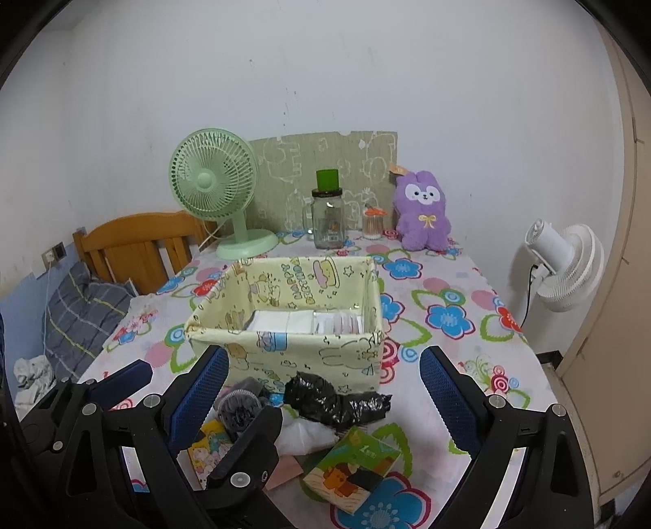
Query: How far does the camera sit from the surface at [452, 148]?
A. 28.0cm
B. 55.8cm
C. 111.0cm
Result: B
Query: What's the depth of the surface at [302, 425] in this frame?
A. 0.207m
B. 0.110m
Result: A
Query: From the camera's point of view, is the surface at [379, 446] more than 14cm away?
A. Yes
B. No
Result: A
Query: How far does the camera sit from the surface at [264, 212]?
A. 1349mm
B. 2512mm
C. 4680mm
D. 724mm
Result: D
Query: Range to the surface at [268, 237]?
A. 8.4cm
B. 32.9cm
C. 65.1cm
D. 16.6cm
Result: C
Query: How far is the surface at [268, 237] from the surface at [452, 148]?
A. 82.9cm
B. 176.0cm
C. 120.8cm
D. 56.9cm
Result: D
